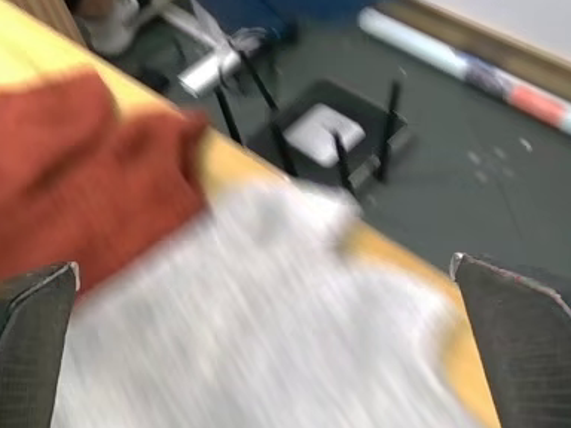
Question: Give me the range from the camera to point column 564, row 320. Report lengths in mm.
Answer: 77mm

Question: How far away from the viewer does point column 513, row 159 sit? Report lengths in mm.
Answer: 1054mm

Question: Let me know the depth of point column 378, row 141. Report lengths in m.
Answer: 1.077m

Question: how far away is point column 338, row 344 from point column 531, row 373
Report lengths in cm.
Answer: 14.5cm

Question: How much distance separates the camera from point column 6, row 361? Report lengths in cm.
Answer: 6.7cm

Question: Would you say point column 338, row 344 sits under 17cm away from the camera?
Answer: no

